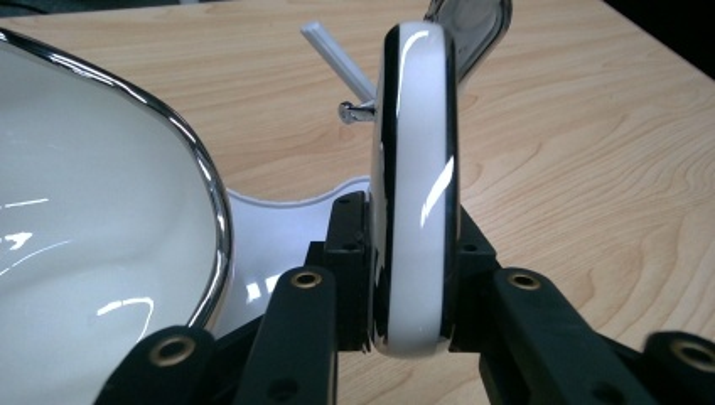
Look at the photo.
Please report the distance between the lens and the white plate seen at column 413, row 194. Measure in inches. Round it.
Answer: 3 in.
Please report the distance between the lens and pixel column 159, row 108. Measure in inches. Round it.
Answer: 5 in.
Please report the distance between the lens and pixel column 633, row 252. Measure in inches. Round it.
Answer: 9 in.
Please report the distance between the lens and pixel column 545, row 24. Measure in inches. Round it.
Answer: 16 in.
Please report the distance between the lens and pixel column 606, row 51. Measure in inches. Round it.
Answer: 15 in.
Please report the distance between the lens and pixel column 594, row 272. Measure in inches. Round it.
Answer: 9 in.
